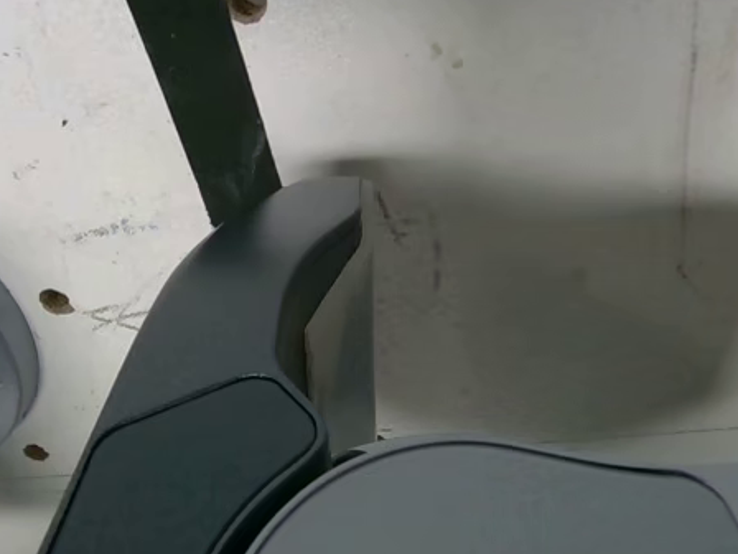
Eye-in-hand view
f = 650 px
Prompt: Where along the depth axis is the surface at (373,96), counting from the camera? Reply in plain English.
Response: 14 cm, roughly.

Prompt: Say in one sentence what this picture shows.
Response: A close view of smooth grey gripper parts over a pale, scuffed surface with brown spots, scribbled marks and a dark strip near the top left.

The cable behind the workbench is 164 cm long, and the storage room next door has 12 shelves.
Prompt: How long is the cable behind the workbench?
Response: The cable behind the workbench is 164 cm long.

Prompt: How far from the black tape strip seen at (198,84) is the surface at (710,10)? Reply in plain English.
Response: It's about 10 cm.

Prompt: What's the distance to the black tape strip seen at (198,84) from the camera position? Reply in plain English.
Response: I'd say 13 cm.

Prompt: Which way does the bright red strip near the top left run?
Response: The strip there isn't red but nearly black, and it slants down to the right.

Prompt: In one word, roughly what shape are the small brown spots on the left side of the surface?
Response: Round

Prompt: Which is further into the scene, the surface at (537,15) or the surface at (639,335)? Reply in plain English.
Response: The surface at (639,335) lies farther out.

